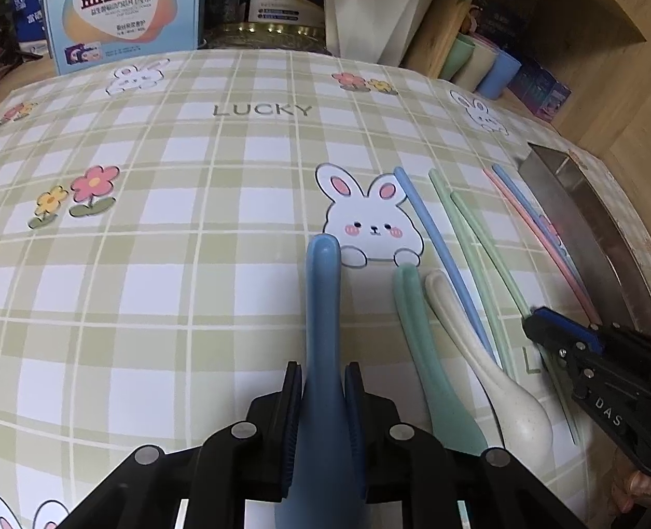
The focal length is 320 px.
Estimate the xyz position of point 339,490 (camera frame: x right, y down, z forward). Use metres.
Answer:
(0.005, 0.083, 0.096)

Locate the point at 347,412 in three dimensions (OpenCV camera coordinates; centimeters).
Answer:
(0.9, 5.7, 11.4)

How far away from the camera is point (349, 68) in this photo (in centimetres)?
36.9

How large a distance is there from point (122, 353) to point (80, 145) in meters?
0.205

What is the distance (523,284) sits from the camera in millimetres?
219

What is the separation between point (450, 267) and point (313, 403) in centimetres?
13.7

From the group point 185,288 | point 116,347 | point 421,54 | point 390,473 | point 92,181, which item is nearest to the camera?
point 390,473

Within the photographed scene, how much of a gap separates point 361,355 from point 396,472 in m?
0.098

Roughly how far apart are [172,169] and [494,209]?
271mm

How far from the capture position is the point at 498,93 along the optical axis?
51.3cm

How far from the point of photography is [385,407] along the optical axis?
0.090 metres

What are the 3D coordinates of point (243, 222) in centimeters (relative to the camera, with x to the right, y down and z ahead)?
(-5.1, -2.7, 19.4)

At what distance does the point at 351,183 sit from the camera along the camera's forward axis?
233 mm

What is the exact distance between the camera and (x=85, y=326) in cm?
13.6

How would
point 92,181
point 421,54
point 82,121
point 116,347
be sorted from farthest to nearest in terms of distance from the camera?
1. point 421,54
2. point 82,121
3. point 92,181
4. point 116,347

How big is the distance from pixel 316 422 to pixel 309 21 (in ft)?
2.311

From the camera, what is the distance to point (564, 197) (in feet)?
0.838

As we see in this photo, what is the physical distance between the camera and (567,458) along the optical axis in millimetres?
145

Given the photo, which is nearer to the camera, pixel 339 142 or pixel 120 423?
pixel 120 423

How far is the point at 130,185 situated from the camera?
193 mm

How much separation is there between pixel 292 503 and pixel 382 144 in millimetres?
274

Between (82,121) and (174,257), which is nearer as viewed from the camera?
(174,257)
